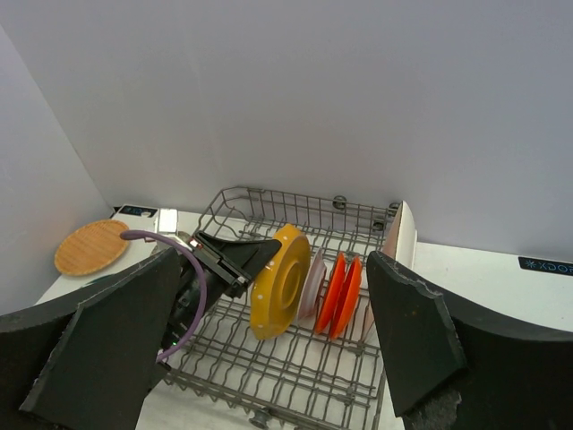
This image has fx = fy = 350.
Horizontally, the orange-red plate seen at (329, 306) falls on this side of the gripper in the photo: right
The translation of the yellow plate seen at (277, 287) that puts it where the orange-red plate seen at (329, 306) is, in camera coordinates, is 8 centimetres to the right, 4 centimetres down and 3 centimetres forward.
